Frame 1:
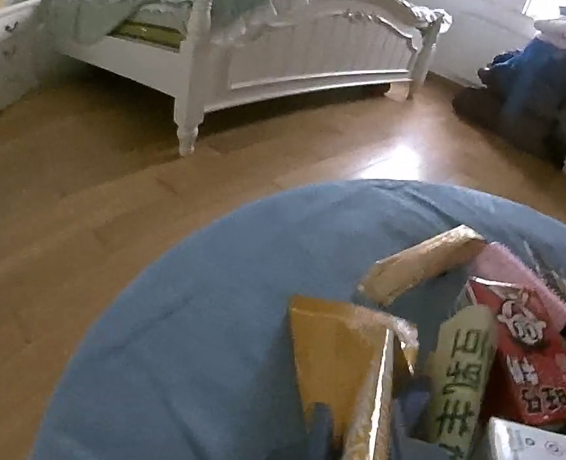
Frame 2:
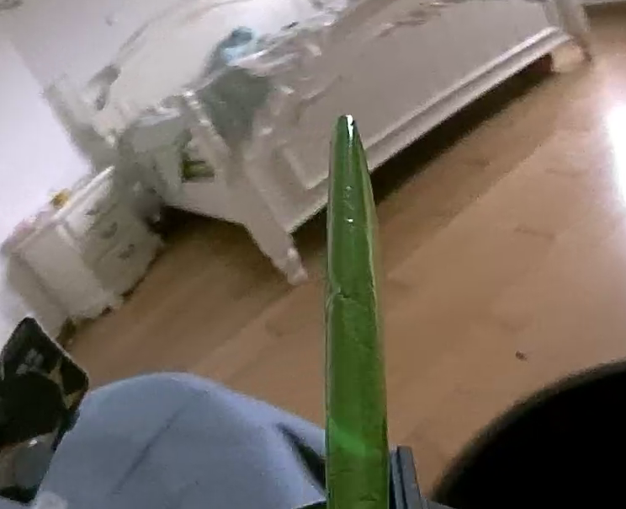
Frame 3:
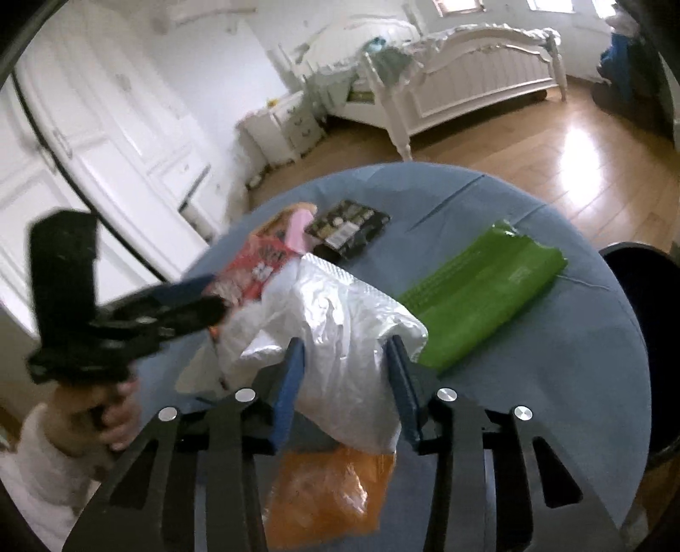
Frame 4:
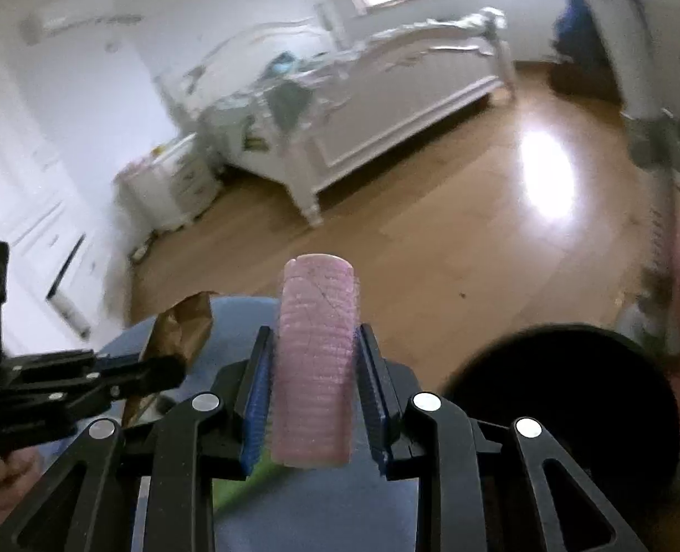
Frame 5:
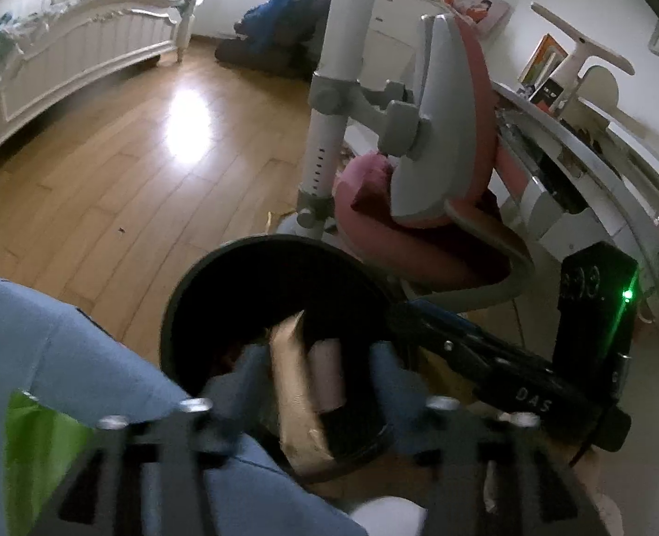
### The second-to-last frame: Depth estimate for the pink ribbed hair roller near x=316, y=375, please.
4.5 inches

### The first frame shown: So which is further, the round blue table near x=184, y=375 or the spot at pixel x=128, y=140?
the spot at pixel x=128, y=140

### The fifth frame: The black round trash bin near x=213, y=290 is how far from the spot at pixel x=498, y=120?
18.1 inches

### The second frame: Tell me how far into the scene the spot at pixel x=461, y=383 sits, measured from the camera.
39.3 inches

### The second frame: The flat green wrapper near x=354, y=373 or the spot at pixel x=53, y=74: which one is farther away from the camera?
the spot at pixel x=53, y=74

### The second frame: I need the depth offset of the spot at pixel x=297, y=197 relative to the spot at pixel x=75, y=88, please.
-54.4 inches

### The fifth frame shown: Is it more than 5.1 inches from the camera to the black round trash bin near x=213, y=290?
yep

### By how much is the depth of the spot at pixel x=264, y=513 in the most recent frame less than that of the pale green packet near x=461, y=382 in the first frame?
2.0 inches

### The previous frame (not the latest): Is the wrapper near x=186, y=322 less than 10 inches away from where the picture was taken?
yep

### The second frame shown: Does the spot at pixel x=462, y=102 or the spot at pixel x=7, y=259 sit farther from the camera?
the spot at pixel x=7, y=259

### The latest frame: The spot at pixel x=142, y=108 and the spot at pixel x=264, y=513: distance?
68.8 inches

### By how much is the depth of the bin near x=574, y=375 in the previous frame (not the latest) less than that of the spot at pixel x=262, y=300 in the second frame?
55.0 inches

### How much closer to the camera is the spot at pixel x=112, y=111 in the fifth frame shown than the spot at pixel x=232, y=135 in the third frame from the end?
42.4 inches

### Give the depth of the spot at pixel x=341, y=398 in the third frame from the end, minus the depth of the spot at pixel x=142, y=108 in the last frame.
-40.5 inches

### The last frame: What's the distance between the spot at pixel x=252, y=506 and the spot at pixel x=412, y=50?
84.5 inches

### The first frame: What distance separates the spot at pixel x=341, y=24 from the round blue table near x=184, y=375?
74.4 inches

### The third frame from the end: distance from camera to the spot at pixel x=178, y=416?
2.5 inches

